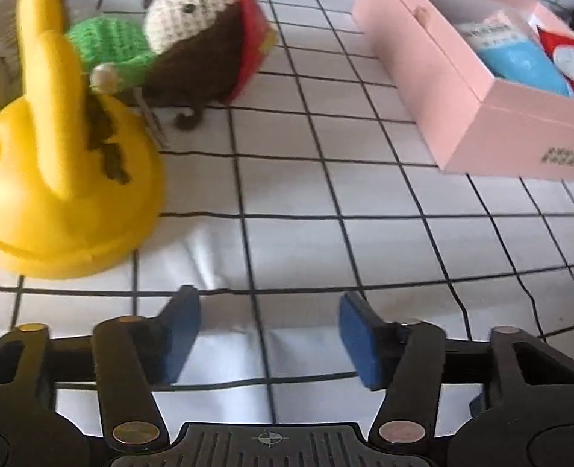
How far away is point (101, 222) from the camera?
0.153 m

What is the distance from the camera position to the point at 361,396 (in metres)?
0.162

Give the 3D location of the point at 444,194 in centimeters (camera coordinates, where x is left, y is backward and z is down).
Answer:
(-8.9, -24.3, -2.1)

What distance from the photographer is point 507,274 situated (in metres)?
0.217

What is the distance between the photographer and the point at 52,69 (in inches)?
4.52

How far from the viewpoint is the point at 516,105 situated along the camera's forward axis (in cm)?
22.0

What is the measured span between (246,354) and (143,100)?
133mm

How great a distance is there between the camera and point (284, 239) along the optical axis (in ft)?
0.655

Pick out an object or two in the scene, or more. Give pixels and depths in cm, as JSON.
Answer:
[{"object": "yellow bunny toy", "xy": [62, 167], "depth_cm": 13.1}, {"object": "pink box", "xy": [466, 96], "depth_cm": 22.4}, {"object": "checked cloth", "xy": [296, 180], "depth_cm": 22.4}, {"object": "crocheted doll", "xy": [170, 47], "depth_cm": 19.7}]

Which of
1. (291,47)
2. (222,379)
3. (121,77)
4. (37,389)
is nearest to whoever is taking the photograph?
(37,389)

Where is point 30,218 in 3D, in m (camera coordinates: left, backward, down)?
(0.090, -0.142, -0.004)

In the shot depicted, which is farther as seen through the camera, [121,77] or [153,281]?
[121,77]

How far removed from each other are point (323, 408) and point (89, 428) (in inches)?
3.24

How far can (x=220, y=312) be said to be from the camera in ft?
0.559

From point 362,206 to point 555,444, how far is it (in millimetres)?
174

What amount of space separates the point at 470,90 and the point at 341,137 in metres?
0.078

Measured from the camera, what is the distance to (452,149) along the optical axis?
0.241 meters

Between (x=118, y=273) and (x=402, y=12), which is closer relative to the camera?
(x=118, y=273)
